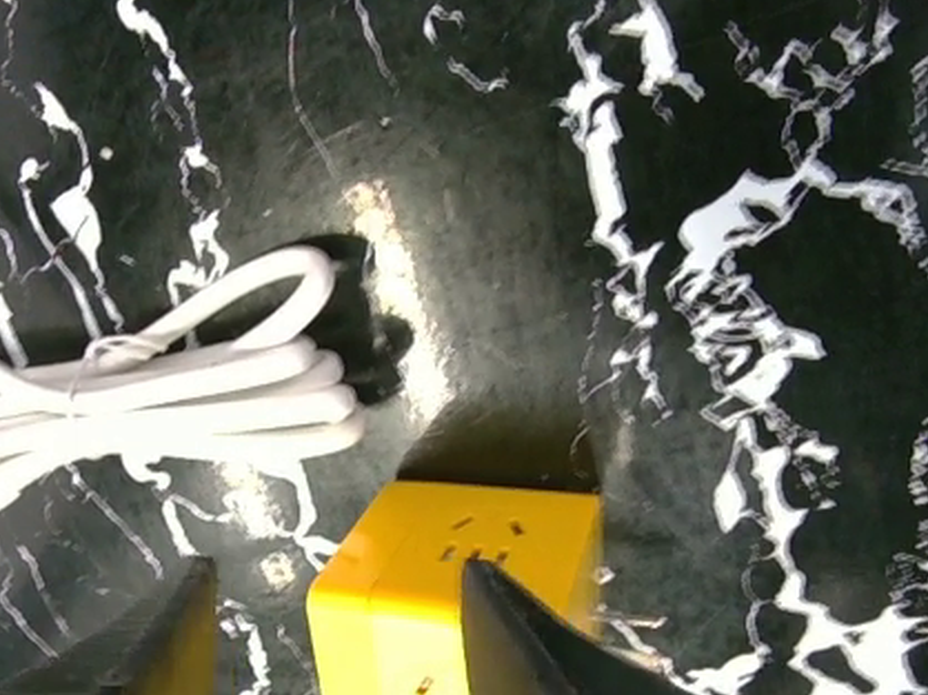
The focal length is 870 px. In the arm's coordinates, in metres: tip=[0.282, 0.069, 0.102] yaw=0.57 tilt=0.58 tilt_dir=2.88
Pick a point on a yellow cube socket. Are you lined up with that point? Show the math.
Yellow cube socket: at (385, 600)
Going straight down, the gripper lands at: (483, 394)
Error right in the picture ≈ -0.005 m
Error up in the picture ≈ -0.030 m
Picture right, in the arm's axes = (cos(yaw), sin(yaw)) = (cos(0.57), sin(0.57)) = (0.842, 0.540)
Picture up, in the arm's axes = (-sin(yaw), cos(yaw)) = (-0.540, 0.842)
Move = error right × picture right + error up × picture up = -0.005 × (0.842, 0.540) + (-0.030) × (-0.540, 0.842) = (0.012, -0.028) m
New position = tip + move = (0.282, 0.069) + (0.012, -0.028) = (0.294, 0.041) m
Length of the move = √(0.012² + (-0.028)²) = 0.030 m
Lined up (within 0.02 m)? 0.030 ≥ 0.02, so no
